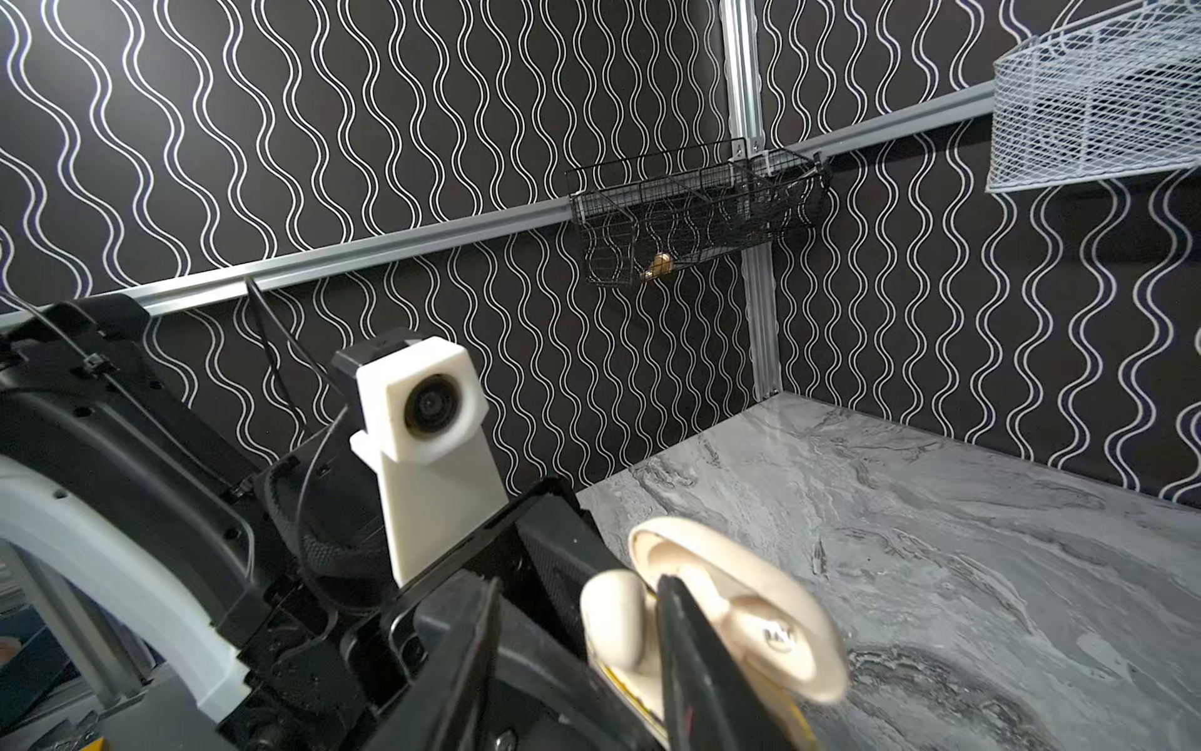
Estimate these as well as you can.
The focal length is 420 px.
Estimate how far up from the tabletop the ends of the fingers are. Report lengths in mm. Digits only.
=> 277
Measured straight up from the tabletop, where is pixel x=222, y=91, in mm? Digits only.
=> 557
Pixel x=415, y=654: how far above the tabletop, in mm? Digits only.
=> 243
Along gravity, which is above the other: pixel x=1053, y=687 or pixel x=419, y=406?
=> pixel x=419, y=406
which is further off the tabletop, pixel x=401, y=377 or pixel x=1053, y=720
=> pixel x=401, y=377
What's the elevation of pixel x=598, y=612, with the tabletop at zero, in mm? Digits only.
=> 272
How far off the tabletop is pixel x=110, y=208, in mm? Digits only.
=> 466
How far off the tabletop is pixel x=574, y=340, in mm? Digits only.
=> 198
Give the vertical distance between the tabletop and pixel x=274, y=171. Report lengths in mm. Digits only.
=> 479
